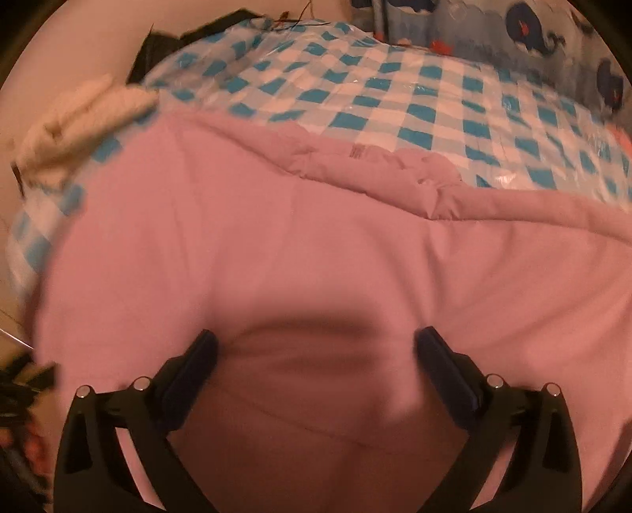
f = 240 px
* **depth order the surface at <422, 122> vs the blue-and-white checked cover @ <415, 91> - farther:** the blue-and-white checked cover @ <415, 91>
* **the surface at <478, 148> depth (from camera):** 0.292 m
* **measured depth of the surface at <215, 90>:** 0.425 m
